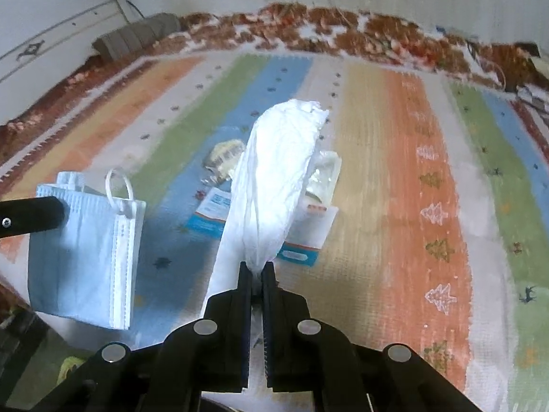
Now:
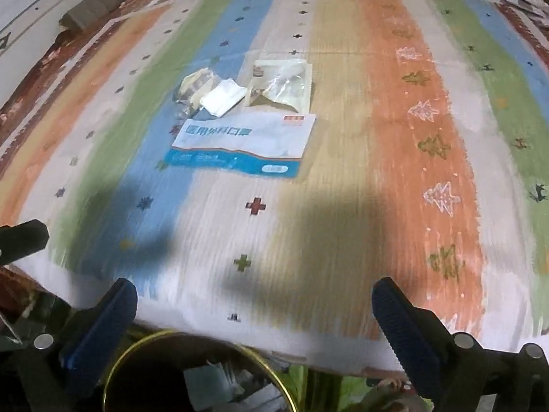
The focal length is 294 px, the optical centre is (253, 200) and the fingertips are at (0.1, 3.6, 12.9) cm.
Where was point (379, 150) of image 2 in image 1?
[391, 249]
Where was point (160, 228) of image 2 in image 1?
[175, 292]
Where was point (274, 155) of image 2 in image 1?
[295, 242]
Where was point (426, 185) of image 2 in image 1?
[429, 286]
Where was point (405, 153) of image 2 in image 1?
[414, 254]
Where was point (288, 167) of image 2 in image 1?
[308, 256]
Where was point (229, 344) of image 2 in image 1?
[225, 407]
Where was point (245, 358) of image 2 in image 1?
out of view
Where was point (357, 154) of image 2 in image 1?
[370, 251]
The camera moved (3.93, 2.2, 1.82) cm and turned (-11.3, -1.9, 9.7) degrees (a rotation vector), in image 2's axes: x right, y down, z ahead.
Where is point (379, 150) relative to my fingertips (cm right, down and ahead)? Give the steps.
Same point in image 1: (391, 249)
Lens distortion: too large to triangulate
Depth by eye ≈ 30.4 cm
Right of the camera ≈ 14.1 cm
Down from the camera ≈ -5.6 cm
From the fingertips = (right, down, depth) - fingertips = (14.1, -5.6, 30.4) - (0.1, 3.6, 12.9) = (14.0, -9.2, 17.5) cm
Is that point where the fingertips would close? no
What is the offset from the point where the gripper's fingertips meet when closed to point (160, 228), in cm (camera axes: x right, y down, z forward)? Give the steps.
Same point in image 1: (175, 292)
Lens distortion: small
Corrected for the turn = (175, 292) rotated by (11.3, 1.9, -9.7) degrees = (199, 241)
Disparity in x = 199 - 160 = 39 px
Pixels from centre = 199 - 253 = -54 px
Depth = (focal length × move right - pixels from centre × move ahead) / disparity = (294 × 3.93 - (-54) × 1.82) / 39 = (1155.42 - (-98.28)) / 39 = 1253.7 / 39 = 32.1 cm
Right of the camera ≈ -10.6 cm
Down from the camera ≈ 3.2 cm
From the fingertips = (right, down, depth) - fingertips = (-10.6, 3.2, 32.1) - (0.1, 3.6, 12.9) = (-10.7, -0.4, 19.2) cm
Is that point where the fingertips would close? no
